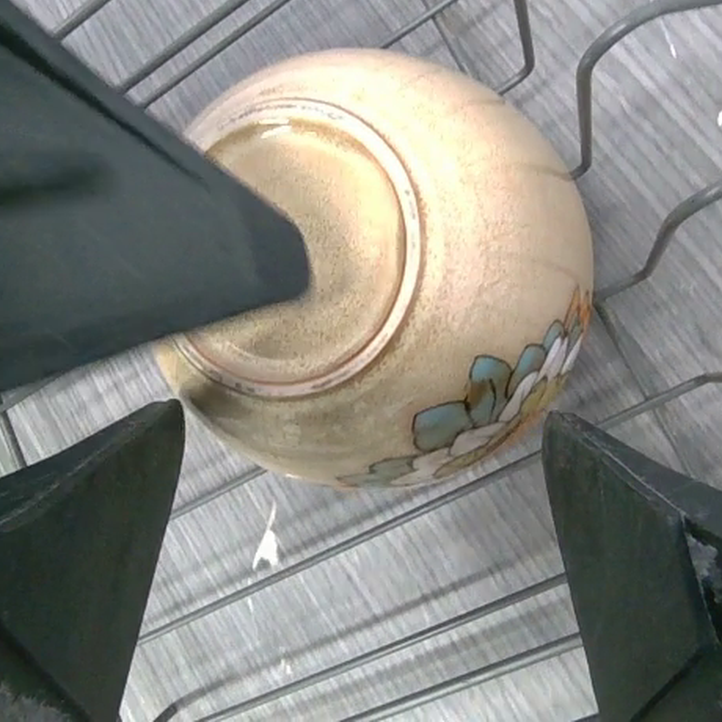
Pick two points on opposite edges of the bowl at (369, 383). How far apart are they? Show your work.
Real size ≈ 9.0 cm
Edge pixels: (351, 488), (410, 57)
Size in pixels = √((410 - 351)² + (488 - 57)²) = 435 px
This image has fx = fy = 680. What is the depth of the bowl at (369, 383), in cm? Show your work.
Distance from the camera = focal length · real size / size in pixels = 680 · 9.0 / 435 = 14.1 cm
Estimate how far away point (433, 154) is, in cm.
12.9
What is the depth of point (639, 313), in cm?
19.1
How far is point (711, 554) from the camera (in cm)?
7.6
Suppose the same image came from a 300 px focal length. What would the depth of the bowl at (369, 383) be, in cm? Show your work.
Distance from the camera = focal length · real size / size in pixels = 300 · 9.0 / 435 = 6.2 cm
